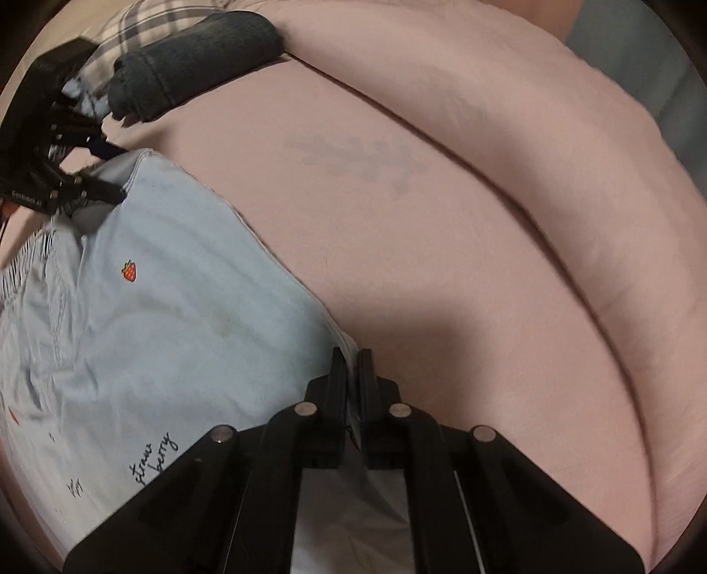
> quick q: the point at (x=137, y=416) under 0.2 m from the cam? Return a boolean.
true
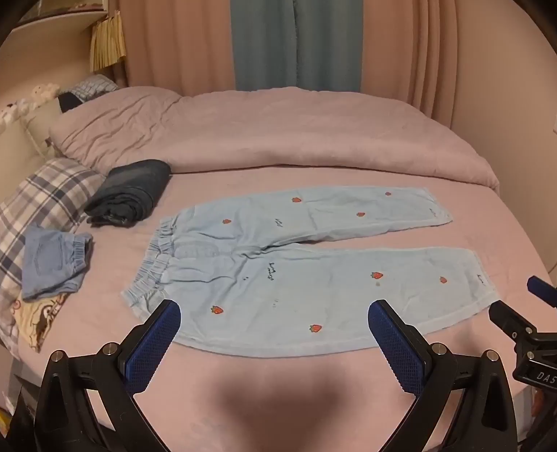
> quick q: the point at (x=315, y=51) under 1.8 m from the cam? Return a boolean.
true
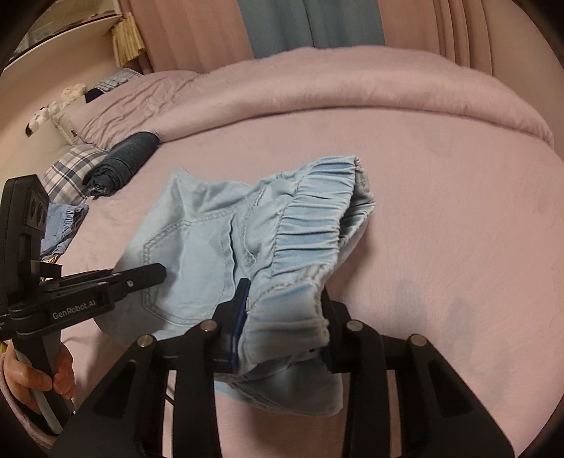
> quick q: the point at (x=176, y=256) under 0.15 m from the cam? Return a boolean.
false
